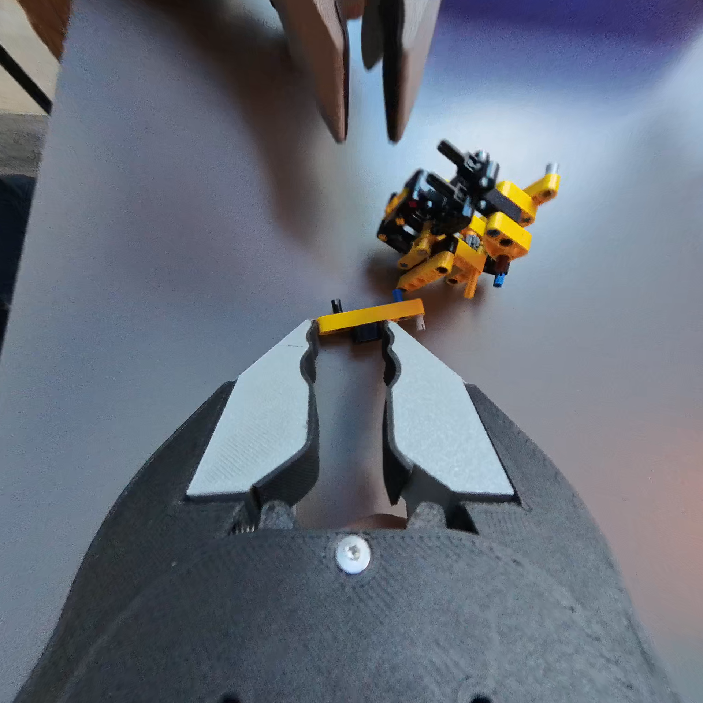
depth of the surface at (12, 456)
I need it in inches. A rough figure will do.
5in
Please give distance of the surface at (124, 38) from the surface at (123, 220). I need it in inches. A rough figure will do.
5in
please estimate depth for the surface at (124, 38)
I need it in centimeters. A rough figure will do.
18cm
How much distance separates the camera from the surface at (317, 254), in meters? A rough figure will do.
0.17m
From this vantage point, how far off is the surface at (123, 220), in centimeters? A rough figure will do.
16cm
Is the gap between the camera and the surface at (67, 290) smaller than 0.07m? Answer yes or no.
no
